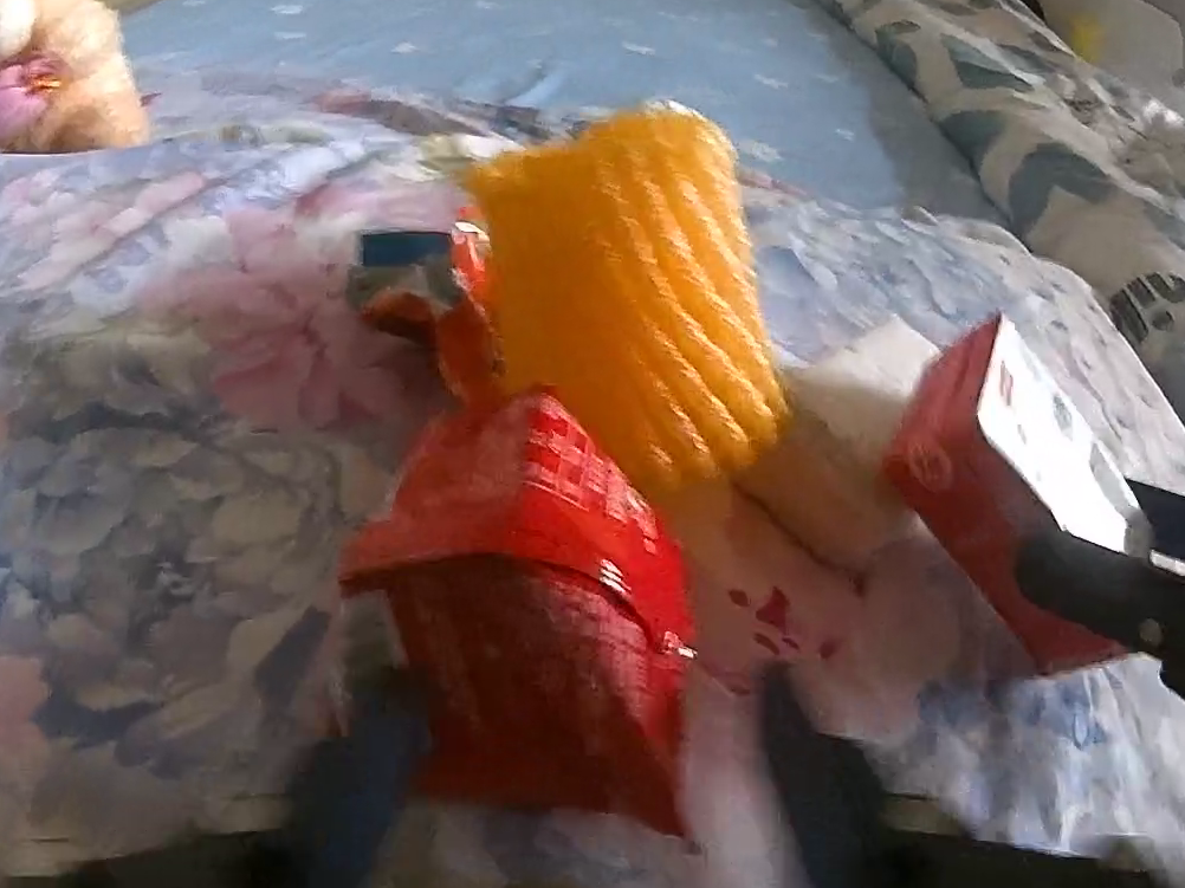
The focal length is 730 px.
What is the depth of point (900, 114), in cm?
75.1
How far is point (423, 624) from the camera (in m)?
0.113
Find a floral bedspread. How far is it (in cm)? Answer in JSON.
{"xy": [28, 448], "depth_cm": 16.6}
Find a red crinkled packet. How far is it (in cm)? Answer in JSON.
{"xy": [529, 576], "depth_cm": 10.8}
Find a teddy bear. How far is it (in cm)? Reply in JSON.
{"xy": [36, 75], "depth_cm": 27.7}
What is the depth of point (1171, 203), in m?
0.460
